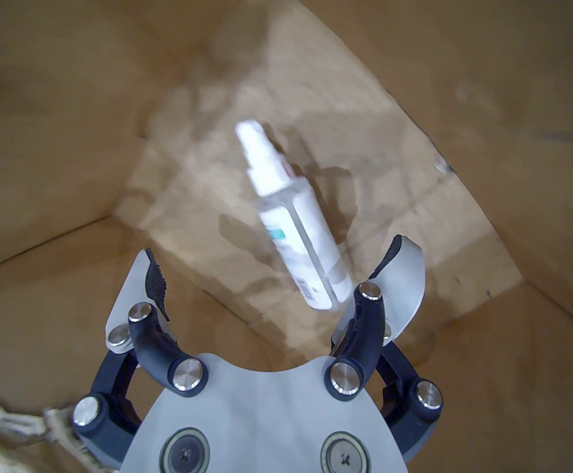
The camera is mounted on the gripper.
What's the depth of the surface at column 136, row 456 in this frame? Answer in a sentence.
The camera is 2.6 inches from the surface at column 136, row 456.
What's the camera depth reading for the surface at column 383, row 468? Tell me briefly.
About 2.6 inches.
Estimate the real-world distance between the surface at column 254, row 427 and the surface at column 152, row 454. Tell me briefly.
Best guess: 1.3 inches.
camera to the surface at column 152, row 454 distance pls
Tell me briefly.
Approximately 2.6 inches.
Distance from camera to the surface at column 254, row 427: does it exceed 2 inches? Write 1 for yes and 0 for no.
1
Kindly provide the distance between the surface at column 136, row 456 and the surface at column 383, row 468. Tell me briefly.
Approximately 3.2 inches.
